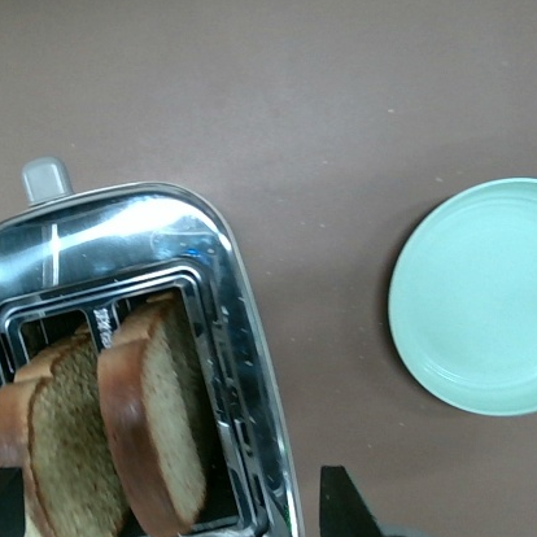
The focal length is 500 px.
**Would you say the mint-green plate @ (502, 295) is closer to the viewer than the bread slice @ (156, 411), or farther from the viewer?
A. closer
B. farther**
B

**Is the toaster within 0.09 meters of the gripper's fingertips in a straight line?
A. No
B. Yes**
A

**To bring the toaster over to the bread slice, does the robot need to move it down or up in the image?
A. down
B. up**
A

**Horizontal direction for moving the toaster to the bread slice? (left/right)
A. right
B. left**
A

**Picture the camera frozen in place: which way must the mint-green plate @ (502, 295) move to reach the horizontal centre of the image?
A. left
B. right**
A

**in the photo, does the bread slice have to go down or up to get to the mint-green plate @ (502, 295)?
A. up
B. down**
A

